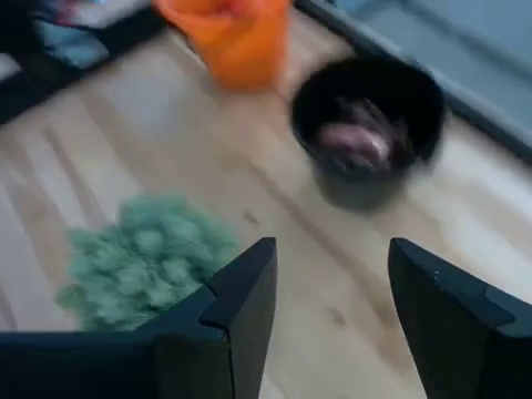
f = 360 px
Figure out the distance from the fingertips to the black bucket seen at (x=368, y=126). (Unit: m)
0.289

